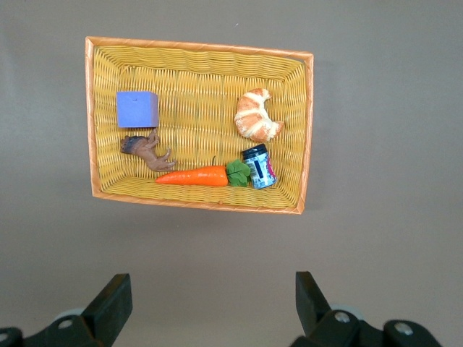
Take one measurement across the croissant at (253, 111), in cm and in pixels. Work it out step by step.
Physical span ≈ 9.4 cm
Opposite edges: (245, 94), (267, 140)
Span in pixels = √((267 − 245)² + (140 − 94)²) = 51 px
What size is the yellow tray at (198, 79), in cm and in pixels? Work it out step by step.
Physical span ≈ 39.4 cm
Opposite edges: (88, 119), (311, 133)
Span in pixels = √((311 − 88)² + (133 − 119)²) = 223 px
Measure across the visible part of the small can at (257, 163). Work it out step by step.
Physical span ≈ 7.7 cm
Opposite edges: (252, 147), (266, 186)
Span in pixels = √((266 − 252)² + (186 − 147)²) = 41 px
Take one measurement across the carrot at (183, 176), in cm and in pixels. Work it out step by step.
Physical span ≈ 12.9 cm
Opposite edges: (161, 176), (226, 176)
Span in pixels = 226 − 161 = 65 px
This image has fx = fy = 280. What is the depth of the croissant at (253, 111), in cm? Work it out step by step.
Distance = focal length × physical span / span in pixels = 280 × 9.4 / 51 = 51.6 cm
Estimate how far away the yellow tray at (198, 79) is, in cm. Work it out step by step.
Distance = focal length × physical span / span in pixels = 280 × 39.4 / 223 = 49.5 cm
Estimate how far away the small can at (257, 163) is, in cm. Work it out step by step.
Distance = focal length × physical span / span in pixels = 280 × 7.7 / 41 = 52.6 cm
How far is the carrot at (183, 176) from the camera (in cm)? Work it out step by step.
Distance = focal length × physical span / span in pixels = 280 × 12.9 / 65 = 55.6 cm
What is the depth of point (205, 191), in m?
0.547
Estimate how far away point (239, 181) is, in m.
0.538
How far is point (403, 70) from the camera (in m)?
0.536
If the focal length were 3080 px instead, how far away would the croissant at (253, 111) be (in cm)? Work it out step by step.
Distance = focal length × physical span / span in pixels = 3080 × 9.4 / 51 = 567.7 cm
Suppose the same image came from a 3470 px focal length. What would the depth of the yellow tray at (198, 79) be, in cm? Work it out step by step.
Distance = focal length × physical span / span in pixels = 3470 × 39.4 / 223 = 613.1 cm
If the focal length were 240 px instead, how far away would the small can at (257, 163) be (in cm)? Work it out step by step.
Distance = focal length × physical span / span in pixels = 240 × 7.7 / 41 = 45.1 cm
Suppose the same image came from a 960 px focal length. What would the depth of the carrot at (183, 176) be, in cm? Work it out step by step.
Distance = focal length × physical span / span in pixels = 960 × 12.9 / 65 = 190.5 cm
